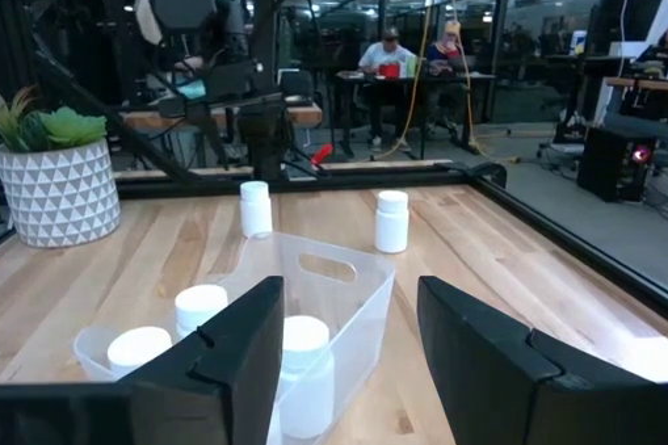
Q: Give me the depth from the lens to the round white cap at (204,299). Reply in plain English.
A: Judging by eye, the round white cap at (204,299) is 0.296 m from the camera.
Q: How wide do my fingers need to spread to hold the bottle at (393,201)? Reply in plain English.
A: The bottle at (393,201) is roughly 0.040 m across.
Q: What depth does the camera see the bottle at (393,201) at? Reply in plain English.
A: The camera is separated from the bottle at (393,201) by 0.508 m.
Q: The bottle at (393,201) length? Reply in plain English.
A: The longest measurement of the bottle at (393,201) is around 0.076 m.
